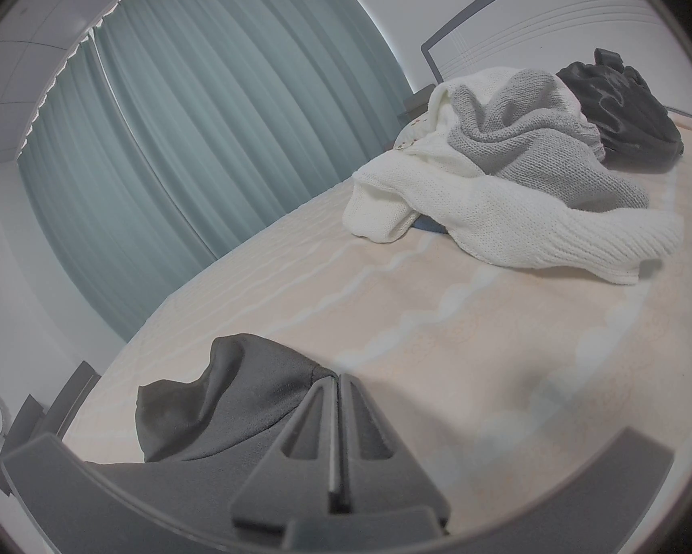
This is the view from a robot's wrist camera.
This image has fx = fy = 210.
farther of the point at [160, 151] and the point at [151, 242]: the point at [151, 242]
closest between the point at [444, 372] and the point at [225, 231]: the point at [444, 372]
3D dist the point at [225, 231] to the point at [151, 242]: 0.650 m
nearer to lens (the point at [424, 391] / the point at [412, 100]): the point at [424, 391]
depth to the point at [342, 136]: 1.160 m
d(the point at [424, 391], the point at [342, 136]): 1.421 m
